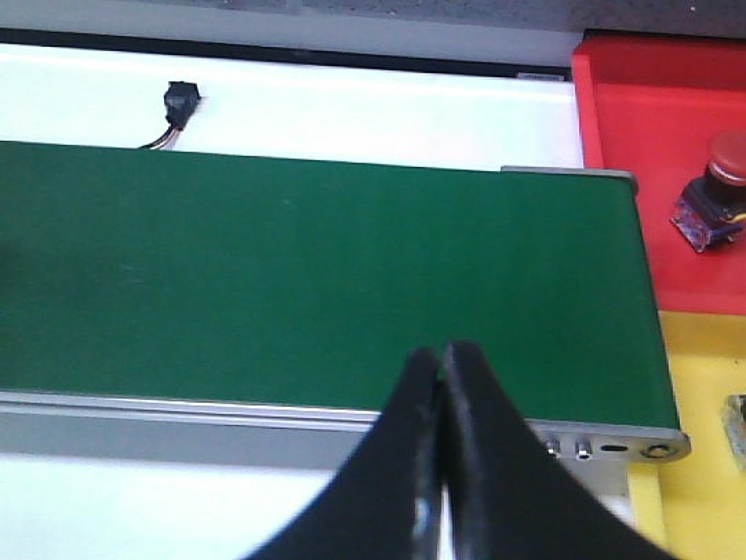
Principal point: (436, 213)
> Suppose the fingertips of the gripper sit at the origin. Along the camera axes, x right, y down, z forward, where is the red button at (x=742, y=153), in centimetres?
(17.3, -6.6, 27.7)
